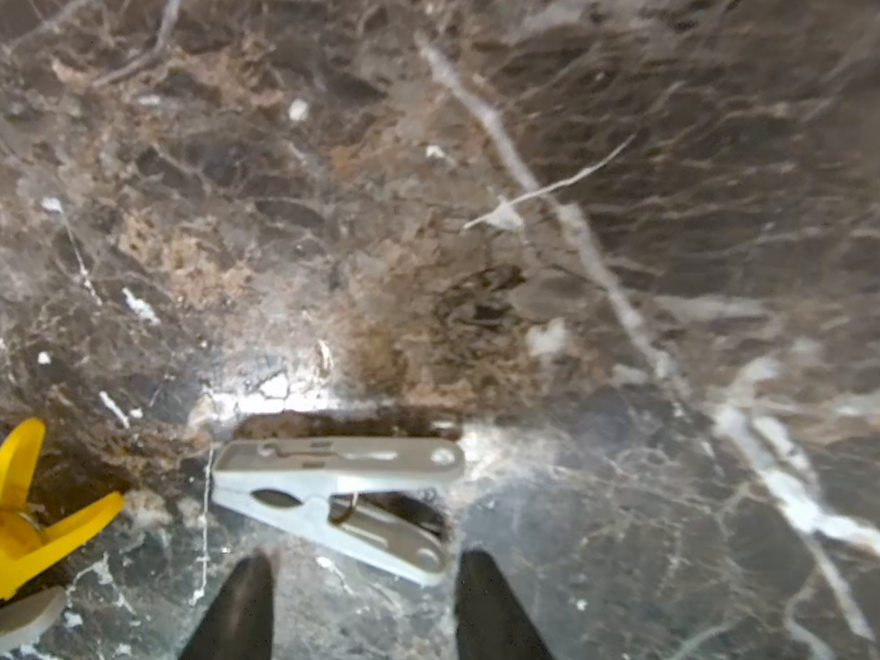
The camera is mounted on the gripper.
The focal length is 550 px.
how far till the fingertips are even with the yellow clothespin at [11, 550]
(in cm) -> 3.2 centimetres
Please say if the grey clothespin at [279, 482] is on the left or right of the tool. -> Left
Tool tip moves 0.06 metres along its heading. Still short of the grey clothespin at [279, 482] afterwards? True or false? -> False
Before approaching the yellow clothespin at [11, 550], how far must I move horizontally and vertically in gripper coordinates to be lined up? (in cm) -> 8.9 centimetres left, 3.3 centimetres down
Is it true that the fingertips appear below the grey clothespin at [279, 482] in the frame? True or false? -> True
